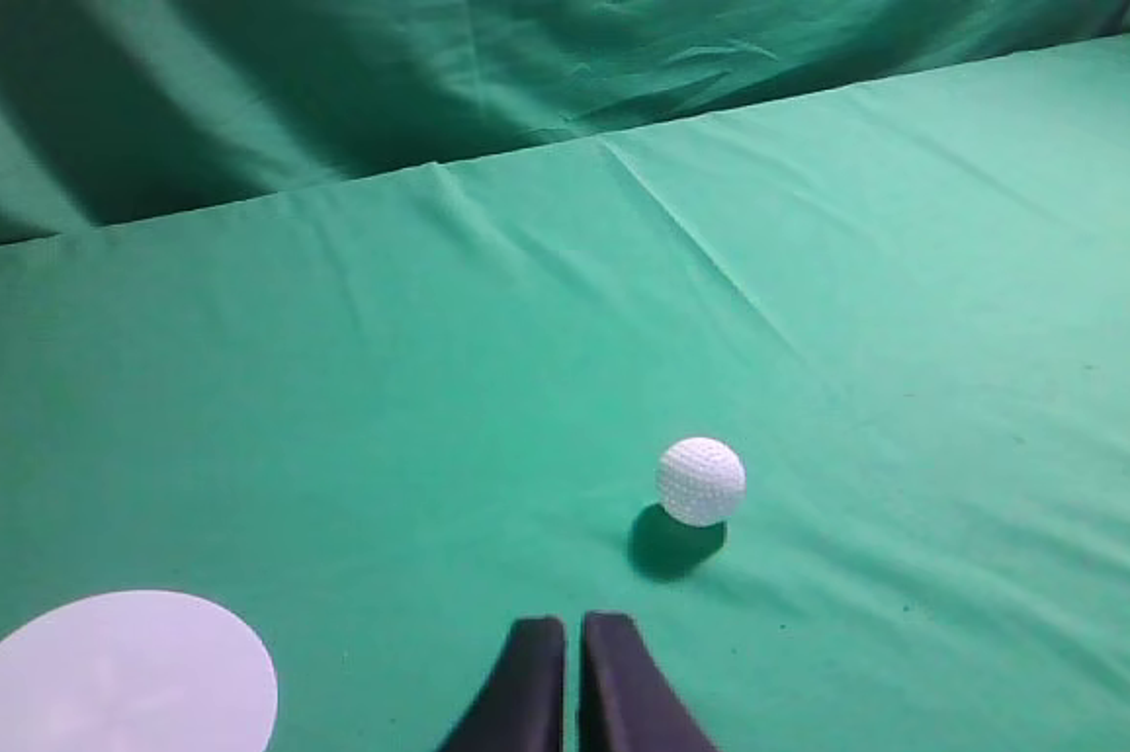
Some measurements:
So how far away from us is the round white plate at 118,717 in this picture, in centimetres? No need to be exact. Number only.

37

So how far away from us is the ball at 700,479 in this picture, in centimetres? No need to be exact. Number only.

42

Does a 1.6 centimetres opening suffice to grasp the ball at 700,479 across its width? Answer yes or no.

no

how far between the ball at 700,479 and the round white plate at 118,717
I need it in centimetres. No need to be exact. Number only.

25

